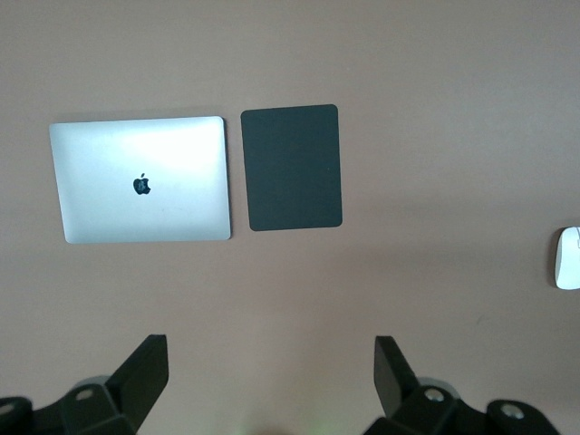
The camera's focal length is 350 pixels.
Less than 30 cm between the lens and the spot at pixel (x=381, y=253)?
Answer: No.
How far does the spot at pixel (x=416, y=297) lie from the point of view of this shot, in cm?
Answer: I'd say 64.2 cm.
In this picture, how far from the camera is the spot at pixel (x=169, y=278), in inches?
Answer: The depth is 25.5 in.
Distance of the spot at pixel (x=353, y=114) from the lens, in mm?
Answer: Its depth is about 589 mm.
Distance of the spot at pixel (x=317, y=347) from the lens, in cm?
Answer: 66.4 cm.
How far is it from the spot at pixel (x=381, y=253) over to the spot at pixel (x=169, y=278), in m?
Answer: That's roughly 0.390 m.
